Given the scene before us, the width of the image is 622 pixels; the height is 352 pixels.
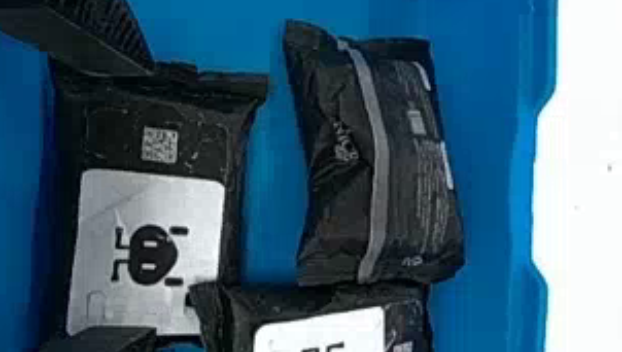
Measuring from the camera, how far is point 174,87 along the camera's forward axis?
0.201m

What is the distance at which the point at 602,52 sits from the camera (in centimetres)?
33.5

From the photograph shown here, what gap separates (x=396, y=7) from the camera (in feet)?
0.878

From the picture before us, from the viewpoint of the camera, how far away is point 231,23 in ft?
0.771

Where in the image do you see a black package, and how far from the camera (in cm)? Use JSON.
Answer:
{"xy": [235, 159], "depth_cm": 20.1}

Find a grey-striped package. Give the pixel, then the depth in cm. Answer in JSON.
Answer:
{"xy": [410, 159], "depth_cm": 21.7}

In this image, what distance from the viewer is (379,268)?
0.711ft

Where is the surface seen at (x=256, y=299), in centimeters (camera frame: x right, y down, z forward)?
(-2.3, 5.3, 18.9)

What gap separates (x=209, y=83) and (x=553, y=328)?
277 mm

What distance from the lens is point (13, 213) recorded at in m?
0.183

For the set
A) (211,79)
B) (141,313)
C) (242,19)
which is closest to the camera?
(141,313)

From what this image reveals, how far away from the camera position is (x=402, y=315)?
0.220 m

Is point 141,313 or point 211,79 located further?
point 211,79

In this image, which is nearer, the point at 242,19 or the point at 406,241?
the point at 406,241

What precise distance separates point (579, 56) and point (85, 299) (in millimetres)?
351

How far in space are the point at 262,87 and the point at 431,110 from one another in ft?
0.294

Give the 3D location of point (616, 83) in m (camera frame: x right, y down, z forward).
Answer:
(0.233, -0.071, 0.339)

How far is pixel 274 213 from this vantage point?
23.7 centimetres

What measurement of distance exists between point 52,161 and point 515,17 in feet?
0.741
